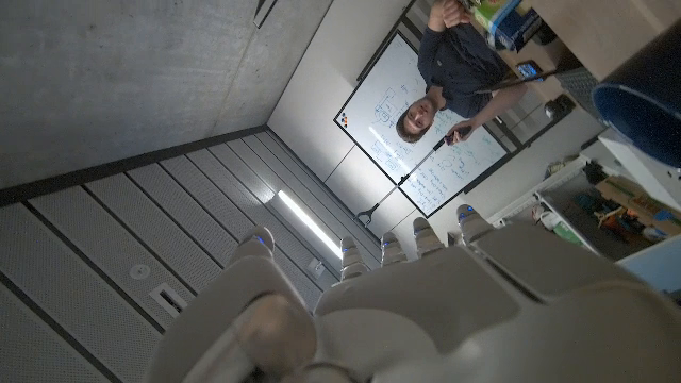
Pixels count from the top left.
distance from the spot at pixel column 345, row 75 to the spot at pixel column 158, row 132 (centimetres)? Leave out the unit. 153.8
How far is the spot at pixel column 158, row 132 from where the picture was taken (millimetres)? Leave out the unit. 1483
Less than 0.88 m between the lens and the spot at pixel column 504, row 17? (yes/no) yes
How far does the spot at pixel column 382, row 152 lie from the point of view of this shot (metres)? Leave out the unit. 2.081
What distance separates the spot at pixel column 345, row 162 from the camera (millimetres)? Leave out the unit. 2498
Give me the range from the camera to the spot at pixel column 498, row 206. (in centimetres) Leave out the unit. 215.8
